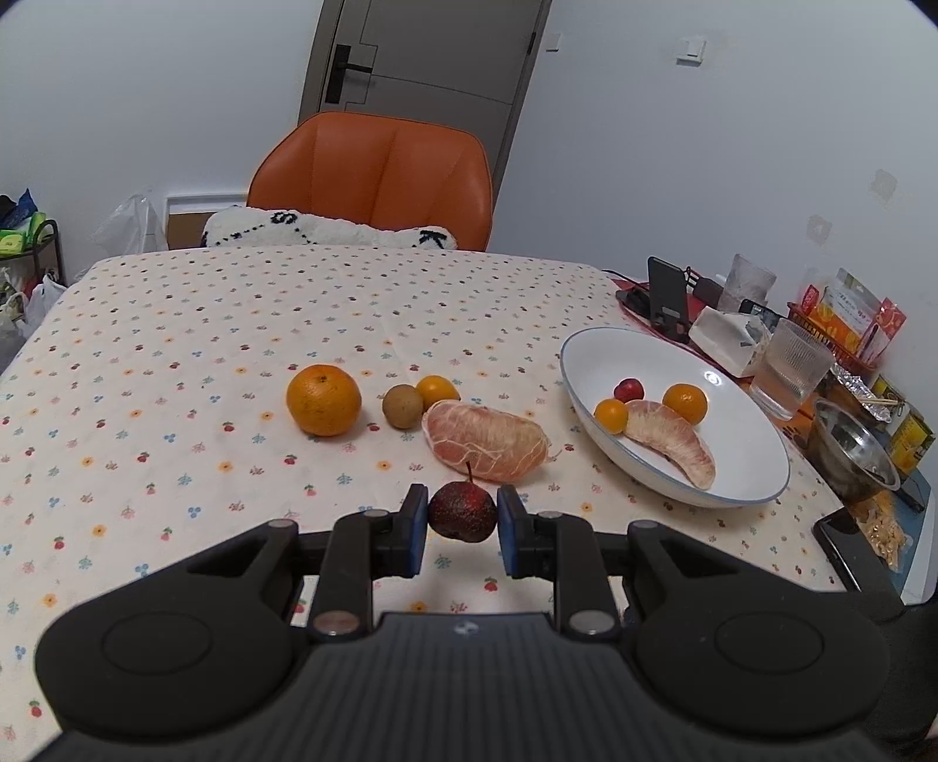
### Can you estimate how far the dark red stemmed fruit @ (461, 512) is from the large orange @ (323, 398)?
The distance is about 12.0 cm.

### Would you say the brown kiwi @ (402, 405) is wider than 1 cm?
yes

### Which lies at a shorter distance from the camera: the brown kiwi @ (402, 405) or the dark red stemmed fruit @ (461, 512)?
That's the dark red stemmed fruit.

